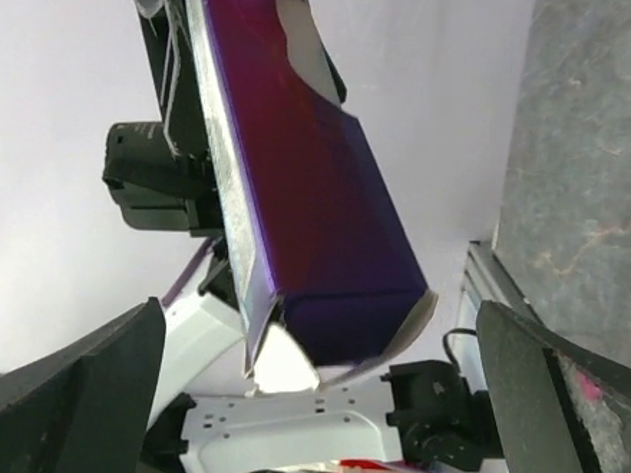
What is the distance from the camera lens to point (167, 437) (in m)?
0.50

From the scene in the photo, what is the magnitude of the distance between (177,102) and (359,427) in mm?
350

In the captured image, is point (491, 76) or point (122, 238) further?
point (122, 238)

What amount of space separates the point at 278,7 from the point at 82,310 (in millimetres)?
780

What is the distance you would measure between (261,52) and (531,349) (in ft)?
0.30

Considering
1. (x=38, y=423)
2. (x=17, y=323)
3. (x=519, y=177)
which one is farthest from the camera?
(x=17, y=323)

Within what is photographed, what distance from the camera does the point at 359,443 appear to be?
493 millimetres

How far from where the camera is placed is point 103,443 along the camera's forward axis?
0.11 meters

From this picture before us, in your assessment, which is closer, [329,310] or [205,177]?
[329,310]

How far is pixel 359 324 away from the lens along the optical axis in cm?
11.2

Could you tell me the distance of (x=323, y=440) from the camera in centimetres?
49.2

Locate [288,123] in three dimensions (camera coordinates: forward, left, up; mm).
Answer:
(129, 6, 26)

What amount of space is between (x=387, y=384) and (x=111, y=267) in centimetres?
47.0

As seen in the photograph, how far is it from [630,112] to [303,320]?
397 millimetres

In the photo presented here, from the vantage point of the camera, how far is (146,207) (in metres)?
0.37

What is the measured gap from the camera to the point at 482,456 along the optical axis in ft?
1.60

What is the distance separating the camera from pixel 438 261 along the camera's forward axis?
0.81 meters

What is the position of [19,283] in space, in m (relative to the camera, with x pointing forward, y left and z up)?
(0.814, 0.427, -0.067)

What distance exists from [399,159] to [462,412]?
0.36 metres

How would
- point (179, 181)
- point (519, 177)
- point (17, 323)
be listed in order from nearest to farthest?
point (179, 181), point (519, 177), point (17, 323)

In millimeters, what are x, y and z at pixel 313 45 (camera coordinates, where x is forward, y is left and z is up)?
(151, 1, 52)

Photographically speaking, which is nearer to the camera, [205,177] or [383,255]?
[383,255]

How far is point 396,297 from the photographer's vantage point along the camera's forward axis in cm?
11.3
